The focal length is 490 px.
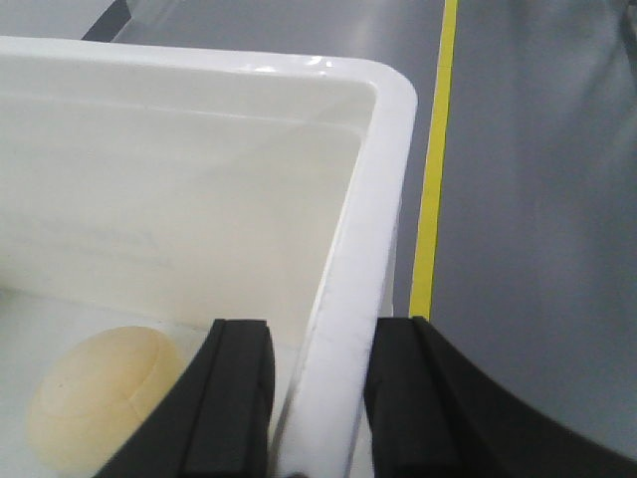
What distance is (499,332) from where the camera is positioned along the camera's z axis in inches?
44.09

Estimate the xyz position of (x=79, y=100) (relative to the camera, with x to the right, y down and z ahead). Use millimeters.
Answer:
(-98, -50, 204)

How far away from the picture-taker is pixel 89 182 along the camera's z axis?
241mm

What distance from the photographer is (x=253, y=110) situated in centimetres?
17.7

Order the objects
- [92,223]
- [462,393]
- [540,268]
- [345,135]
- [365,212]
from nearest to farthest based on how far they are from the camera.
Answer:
1. [462,393]
2. [365,212]
3. [345,135]
4. [92,223]
5. [540,268]

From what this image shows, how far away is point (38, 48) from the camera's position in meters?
0.20

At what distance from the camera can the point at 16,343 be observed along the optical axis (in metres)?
0.37

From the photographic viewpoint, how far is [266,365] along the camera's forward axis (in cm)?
9.5

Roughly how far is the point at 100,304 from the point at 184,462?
323 mm

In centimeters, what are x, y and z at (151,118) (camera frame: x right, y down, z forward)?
(-6.6, -4.2, 19.6)

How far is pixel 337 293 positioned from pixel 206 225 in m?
0.15

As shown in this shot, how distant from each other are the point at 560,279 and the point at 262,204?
1097mm

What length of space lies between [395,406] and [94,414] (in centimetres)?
24.6

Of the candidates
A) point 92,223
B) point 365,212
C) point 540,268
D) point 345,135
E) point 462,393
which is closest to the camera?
point 462,393

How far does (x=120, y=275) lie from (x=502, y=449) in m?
0.29

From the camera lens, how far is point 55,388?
28.5 cm

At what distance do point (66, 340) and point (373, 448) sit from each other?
1.078 feet

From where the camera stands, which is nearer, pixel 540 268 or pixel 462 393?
pixel 462 393

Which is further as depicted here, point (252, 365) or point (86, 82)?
point (86, 82)

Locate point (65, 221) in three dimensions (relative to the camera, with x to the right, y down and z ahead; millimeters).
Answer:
(-147, -1, 289)

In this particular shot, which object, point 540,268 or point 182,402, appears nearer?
point 182,402

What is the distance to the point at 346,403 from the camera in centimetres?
9.8

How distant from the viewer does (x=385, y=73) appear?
0.16m
